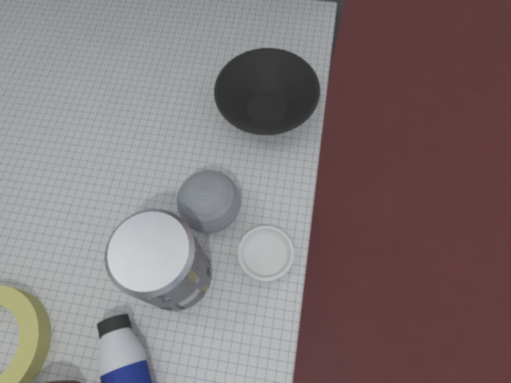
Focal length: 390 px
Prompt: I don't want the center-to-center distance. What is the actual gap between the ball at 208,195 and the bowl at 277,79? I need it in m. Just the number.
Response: 0.054

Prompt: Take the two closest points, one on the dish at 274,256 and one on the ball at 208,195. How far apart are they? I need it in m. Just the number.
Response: 0.019

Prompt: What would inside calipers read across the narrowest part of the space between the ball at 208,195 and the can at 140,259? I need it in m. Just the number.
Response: 0.009

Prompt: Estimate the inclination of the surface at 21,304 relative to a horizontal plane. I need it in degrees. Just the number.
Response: 0

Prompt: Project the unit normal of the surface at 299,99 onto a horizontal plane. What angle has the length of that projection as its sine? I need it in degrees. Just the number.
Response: 48

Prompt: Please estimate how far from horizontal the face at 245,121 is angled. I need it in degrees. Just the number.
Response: 48

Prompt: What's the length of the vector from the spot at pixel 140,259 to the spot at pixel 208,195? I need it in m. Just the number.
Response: 0.096

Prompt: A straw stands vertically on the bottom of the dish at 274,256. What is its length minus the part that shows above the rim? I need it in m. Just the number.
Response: 0.009

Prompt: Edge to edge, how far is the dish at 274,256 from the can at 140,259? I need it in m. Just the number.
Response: 0.030

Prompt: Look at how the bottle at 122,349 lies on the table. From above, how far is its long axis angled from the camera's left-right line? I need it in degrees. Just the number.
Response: 69

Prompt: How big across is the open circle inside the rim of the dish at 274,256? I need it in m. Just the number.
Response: 0.052

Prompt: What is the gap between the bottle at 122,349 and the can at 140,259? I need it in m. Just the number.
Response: 0.021

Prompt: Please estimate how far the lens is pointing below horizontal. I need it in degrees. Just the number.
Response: 67

